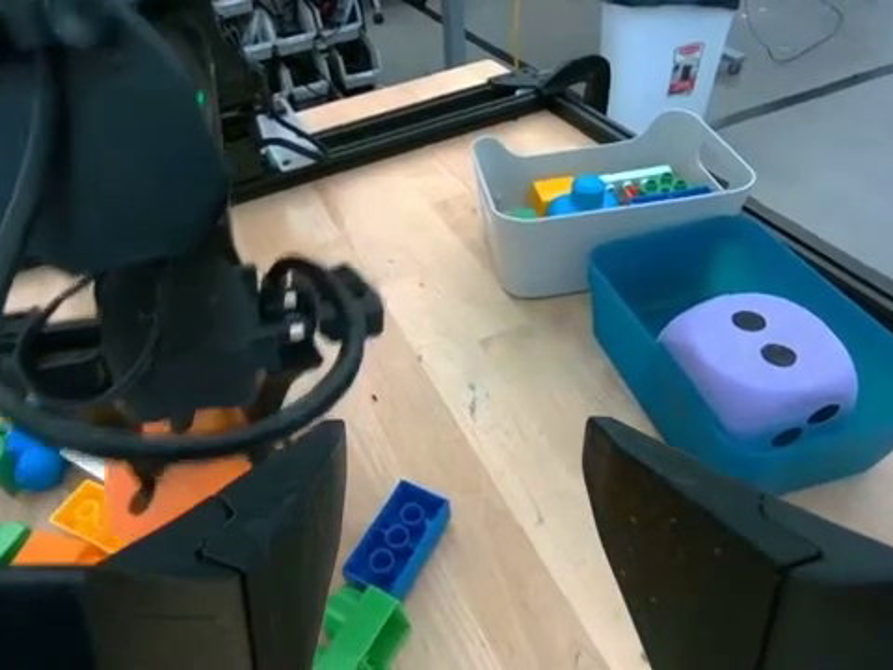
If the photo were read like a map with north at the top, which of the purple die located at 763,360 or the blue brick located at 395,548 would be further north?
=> The purple die.
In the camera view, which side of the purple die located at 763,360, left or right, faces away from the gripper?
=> Right.
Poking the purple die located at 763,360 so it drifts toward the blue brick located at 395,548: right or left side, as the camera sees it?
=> Right.
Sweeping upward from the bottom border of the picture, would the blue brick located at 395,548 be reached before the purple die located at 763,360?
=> Yes.
